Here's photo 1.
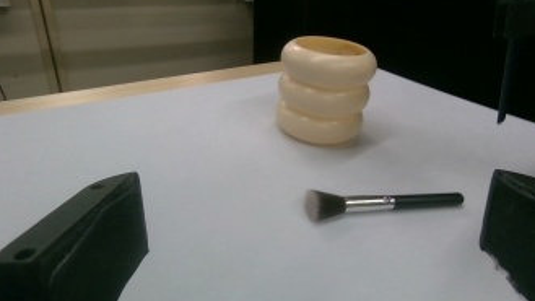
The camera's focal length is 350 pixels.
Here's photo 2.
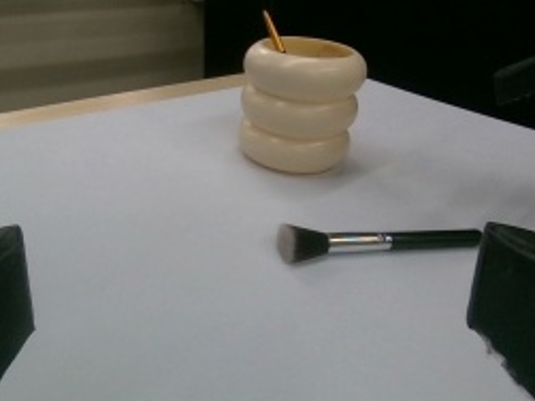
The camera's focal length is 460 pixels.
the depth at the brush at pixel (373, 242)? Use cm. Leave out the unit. 30.3
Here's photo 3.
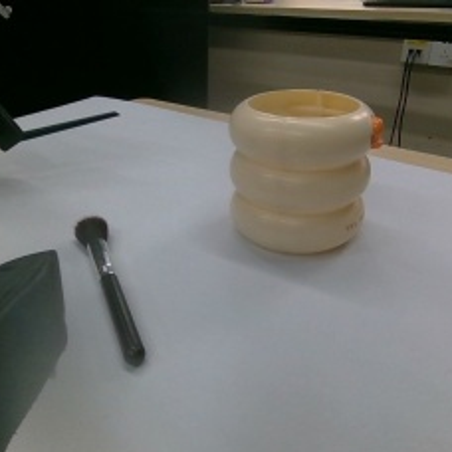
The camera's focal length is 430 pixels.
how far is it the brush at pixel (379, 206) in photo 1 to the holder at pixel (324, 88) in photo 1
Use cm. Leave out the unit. 13.2
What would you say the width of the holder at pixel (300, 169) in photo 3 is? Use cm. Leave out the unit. 9.6
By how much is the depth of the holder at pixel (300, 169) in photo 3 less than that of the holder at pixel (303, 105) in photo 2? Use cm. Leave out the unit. 9.2
